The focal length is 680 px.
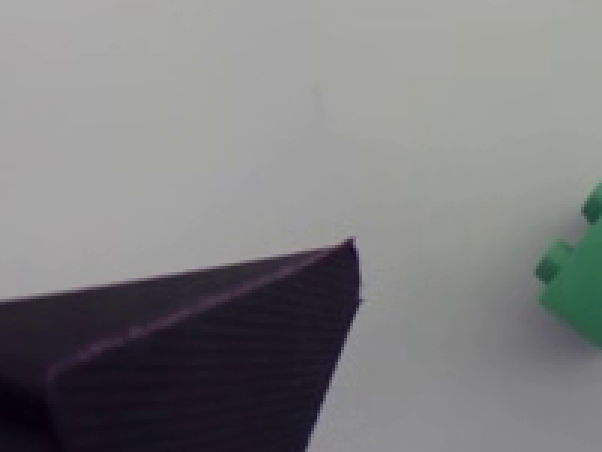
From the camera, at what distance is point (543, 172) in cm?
15.5

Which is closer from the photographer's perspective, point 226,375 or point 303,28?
point 226,375

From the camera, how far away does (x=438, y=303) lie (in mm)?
164

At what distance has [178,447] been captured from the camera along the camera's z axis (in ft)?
0.225

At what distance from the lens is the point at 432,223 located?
0.166 m

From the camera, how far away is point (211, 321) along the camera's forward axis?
7.3cm

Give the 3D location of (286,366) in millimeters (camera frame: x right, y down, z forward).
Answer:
(-3, 19, 91)

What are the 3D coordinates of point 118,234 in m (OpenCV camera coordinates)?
(-0.059, 0.005, 0.212)

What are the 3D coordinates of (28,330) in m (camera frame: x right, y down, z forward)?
(-0.027, 0.011, 0.062)

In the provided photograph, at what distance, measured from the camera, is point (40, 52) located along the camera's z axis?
0.795 ft

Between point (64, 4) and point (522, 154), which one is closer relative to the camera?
point (522, 154)

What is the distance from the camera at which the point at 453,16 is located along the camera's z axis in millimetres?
169

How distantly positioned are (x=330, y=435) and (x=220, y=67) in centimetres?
10.9

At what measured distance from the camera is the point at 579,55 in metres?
0.153

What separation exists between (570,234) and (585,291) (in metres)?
0.033

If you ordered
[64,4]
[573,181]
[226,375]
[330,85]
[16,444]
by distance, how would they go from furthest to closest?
[64,4]
[330,85]
[573,181]
[226,375]
[16,444]

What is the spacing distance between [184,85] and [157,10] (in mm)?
31

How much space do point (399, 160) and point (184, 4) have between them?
3.64 inches

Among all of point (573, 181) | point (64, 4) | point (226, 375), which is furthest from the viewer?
point (64, 4)

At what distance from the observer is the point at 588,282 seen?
121 mm

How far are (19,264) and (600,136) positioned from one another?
0.198 meters

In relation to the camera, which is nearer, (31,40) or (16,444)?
(16,444)

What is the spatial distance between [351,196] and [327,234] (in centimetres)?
1.2
